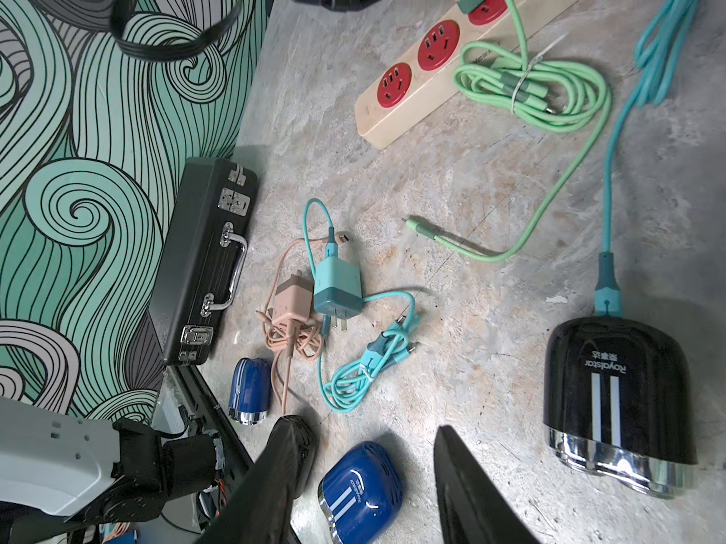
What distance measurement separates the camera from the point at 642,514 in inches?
6.01

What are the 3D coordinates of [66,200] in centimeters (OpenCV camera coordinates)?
(-47.8, -10.7, 48.4)

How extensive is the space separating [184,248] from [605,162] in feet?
1.656

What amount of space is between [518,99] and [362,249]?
16.9 cm

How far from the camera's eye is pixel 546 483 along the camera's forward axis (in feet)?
0.587

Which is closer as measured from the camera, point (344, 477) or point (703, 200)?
point (703, 200)

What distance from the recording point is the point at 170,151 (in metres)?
0.558

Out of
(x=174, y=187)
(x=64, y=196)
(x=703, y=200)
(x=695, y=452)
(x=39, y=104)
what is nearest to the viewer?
(x=695, y=452)

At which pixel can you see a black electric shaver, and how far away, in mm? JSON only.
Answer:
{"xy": [619, 391], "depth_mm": 143}

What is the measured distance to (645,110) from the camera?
0.574 ft

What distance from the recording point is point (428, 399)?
0.764 feet

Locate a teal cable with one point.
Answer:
[610,188]

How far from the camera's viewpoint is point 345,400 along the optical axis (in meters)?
0.266

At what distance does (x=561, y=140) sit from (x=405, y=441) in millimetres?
229

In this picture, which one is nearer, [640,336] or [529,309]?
[640,336]

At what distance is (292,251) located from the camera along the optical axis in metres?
0.391

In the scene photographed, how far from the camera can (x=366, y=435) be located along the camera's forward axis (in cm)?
26.7

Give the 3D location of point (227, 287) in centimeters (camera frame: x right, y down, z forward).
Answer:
(-21.3, 2.2, 47.6)

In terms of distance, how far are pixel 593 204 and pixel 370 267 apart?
0.571 feet
